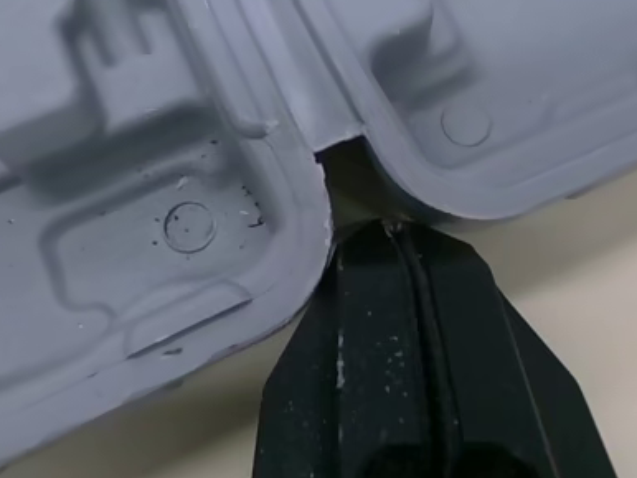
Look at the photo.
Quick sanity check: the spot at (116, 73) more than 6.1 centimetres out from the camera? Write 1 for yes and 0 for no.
1
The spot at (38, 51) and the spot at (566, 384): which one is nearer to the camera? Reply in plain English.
That would be the spot at (566, 384).
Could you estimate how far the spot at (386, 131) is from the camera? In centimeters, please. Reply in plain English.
Approximately 8.3 centimetres.
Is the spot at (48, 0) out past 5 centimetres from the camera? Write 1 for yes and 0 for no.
1
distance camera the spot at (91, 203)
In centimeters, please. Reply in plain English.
It's roughly 9.7 centimetres from the lens.
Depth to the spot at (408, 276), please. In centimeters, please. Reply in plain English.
I'd estimate 7.3 centimetres.
